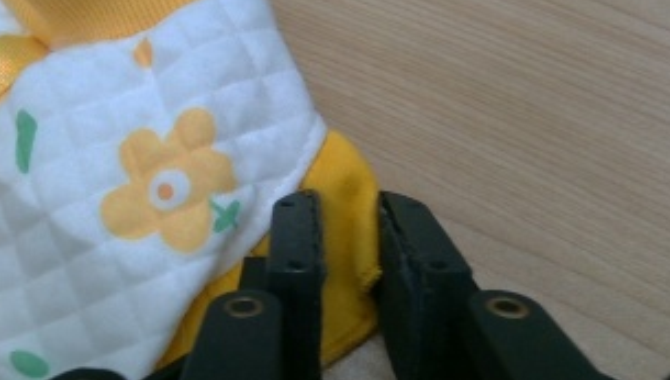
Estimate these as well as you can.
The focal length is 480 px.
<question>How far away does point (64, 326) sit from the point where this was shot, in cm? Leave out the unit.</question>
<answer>8.9</answer>
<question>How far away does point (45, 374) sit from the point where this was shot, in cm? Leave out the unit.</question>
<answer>8.1</answer>
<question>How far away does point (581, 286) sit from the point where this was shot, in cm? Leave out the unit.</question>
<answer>10.9</answer>
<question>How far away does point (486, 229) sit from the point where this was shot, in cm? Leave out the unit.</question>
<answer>11.6</answer>
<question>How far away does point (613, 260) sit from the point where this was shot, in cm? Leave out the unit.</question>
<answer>11.2</answer>
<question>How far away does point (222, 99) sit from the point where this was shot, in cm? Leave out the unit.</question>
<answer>9.7</answer>
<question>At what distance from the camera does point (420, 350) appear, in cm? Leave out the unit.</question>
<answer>7.3</answer>
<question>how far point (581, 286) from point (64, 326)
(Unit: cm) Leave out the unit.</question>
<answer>11.0</answer>
